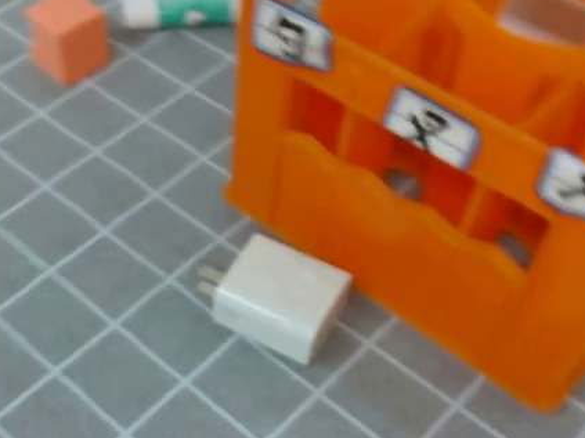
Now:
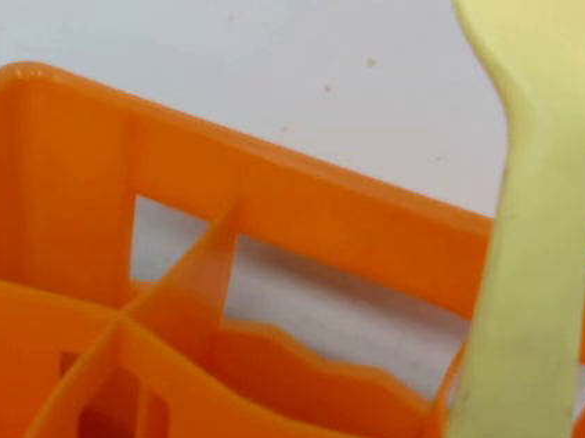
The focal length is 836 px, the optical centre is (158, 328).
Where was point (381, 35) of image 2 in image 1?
out of view
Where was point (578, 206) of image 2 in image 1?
out of view
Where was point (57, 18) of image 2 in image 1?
out of view
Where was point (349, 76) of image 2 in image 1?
out of view
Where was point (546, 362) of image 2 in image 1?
out of view
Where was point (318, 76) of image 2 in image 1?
out of view
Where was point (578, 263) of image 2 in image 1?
out of view
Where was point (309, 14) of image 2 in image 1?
out of view
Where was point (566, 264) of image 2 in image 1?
out of view
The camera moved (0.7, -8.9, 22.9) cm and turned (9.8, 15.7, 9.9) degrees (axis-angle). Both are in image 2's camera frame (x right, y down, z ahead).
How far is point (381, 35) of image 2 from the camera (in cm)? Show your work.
In image 1: out of view, so can't triangulate
Depth ≈ 25.8 cm
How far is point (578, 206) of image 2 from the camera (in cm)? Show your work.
In image 1: out of view, so can't triangulate
Depth ≈ 13.0 cm
